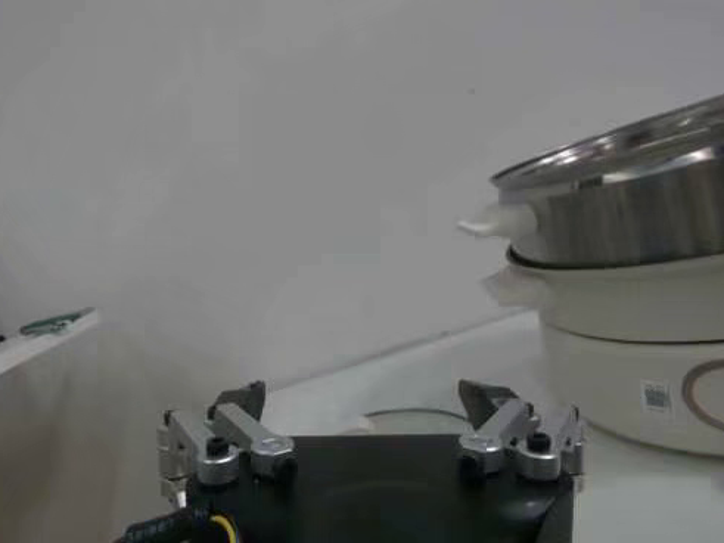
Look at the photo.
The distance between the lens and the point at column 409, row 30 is 66.5 centimetres.
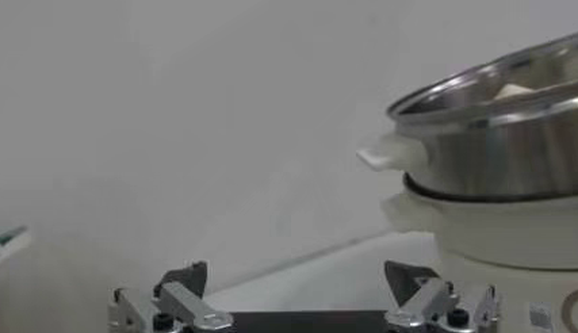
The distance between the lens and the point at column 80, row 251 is 74.1 centimetres.
